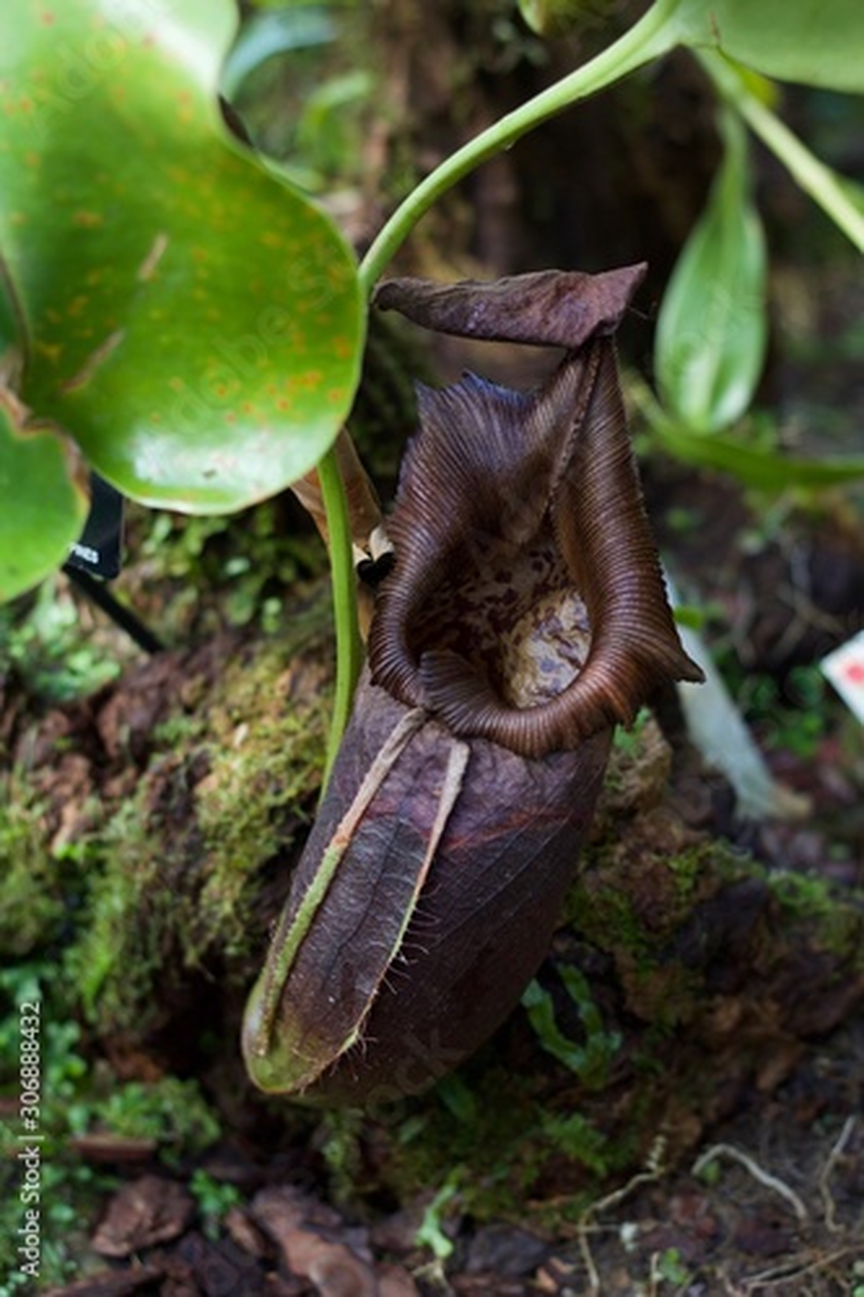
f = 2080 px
Looking at this picture, how long is the pitcher mouth @ 525,551? I need it in mm. Tell me briefly. Answer: Looks like 101 millimetres.
From this photo, how wide is the small twig @ 753,1171? I need it in mm. Tell me briefly. Answer: Around 3 millimetres across.
Depth to the small twig @ 753,1171, please. I need it in mm. Tell me briefly. Answer: Estimated at 522 millimetres.
